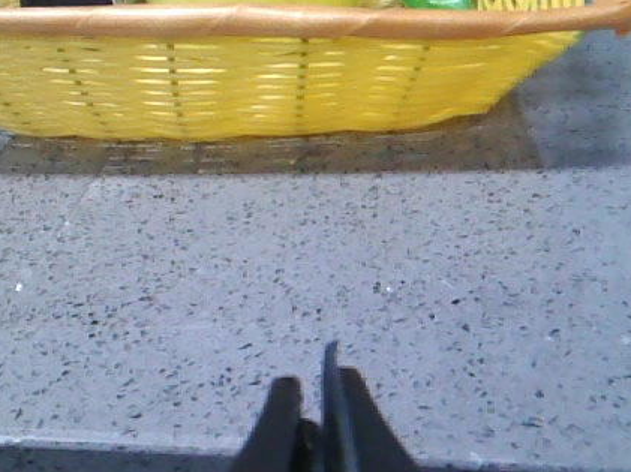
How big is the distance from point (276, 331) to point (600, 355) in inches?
3.44

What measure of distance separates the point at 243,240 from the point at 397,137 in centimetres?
9.1

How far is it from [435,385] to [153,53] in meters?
0.15

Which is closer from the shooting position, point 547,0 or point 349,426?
point 349,426

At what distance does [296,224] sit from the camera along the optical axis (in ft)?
0.84

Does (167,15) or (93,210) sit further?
(93,210)

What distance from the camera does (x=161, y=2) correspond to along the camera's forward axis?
0.35 meters

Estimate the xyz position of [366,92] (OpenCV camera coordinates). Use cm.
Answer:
(1.9, -5.3, 27.2)

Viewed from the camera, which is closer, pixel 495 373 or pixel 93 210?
pixel 495 373

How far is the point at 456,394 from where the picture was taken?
0.19 m

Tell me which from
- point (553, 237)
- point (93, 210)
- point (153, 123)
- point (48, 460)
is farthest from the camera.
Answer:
point (153, 123)

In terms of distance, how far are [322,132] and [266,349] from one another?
4.87 inches

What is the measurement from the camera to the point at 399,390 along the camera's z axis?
19.0cm

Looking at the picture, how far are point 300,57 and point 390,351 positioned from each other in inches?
4.32

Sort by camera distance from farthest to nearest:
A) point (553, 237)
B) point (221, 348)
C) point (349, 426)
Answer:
point (553, 237), point (221, 348), point (349, 426)

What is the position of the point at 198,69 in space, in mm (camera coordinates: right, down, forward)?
(-42, -59, 261)

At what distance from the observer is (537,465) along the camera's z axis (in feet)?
0.56

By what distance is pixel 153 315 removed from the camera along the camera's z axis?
0.22m

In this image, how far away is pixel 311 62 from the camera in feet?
0.84

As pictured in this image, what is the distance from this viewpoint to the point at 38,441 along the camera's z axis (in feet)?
0.60

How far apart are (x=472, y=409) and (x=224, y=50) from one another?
14.5 centimetres

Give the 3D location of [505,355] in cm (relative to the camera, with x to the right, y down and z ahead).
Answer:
(5.1, 3.2, 19.9)

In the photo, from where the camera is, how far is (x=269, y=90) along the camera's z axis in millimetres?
270
